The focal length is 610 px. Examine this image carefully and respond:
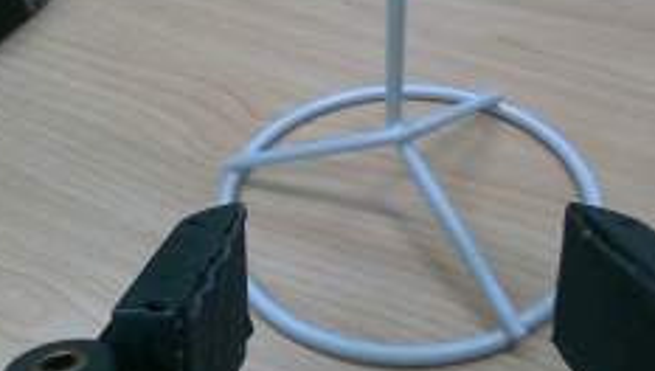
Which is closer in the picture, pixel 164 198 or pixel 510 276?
pixel 510 276

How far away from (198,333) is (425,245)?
14.5 centimetres

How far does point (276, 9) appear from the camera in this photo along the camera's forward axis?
0.340 m

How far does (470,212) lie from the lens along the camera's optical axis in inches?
8.52

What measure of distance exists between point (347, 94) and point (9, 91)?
0.165 m

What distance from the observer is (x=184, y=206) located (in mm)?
232

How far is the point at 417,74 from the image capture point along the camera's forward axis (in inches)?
11.16

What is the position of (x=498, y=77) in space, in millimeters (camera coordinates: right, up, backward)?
(78, 49, -276)

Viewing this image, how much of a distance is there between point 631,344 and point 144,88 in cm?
25.8

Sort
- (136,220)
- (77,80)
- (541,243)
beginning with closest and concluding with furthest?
(541,243) < (136,220) < (77,80)

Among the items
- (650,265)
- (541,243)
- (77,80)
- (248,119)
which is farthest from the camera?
(77,80)

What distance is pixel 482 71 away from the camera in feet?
0.920

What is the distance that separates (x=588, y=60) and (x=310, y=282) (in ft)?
0.572

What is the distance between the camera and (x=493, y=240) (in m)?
0.206

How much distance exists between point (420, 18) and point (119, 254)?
0.195 metres

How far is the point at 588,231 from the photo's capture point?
90mm

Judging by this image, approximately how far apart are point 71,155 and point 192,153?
0.052 m

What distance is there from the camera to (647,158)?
22.8 centimetres

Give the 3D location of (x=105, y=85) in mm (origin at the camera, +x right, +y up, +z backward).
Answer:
(-106, 48, -298)

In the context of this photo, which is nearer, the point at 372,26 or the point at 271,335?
the point at 271,335

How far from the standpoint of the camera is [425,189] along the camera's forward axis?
198 millimetres

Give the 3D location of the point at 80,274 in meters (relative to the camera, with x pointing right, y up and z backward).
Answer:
(-0.084, -0.030, -0.211)
